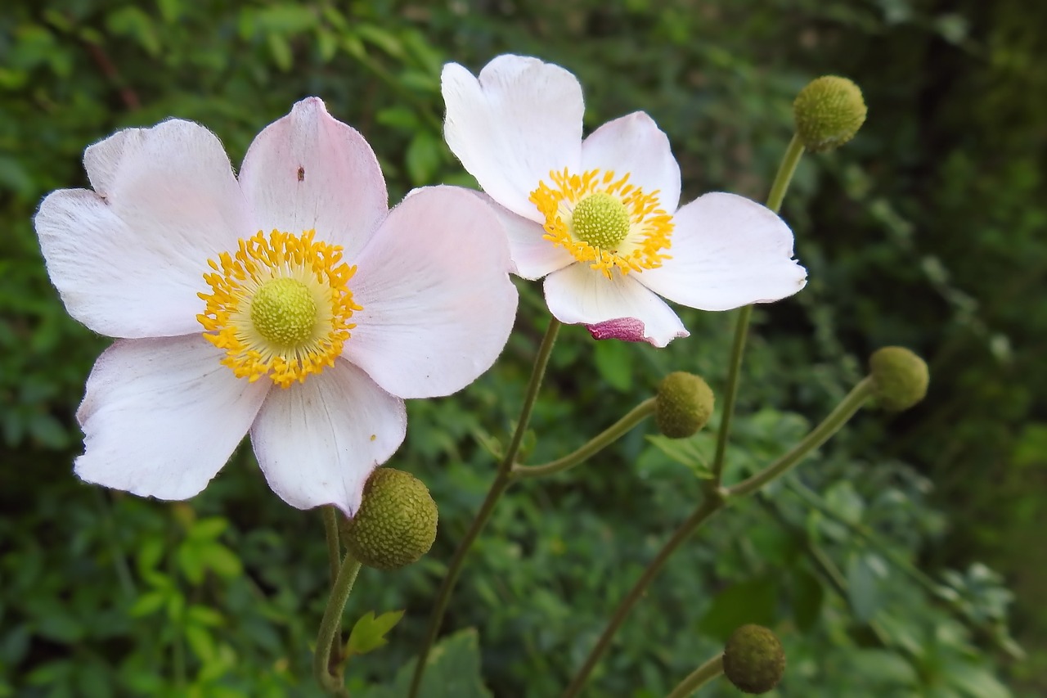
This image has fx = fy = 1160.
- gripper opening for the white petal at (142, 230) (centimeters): 3.2
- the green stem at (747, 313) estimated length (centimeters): 6.0
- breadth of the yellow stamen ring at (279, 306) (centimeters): 2.3
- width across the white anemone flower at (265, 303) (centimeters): 6.2
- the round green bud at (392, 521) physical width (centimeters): 1.3
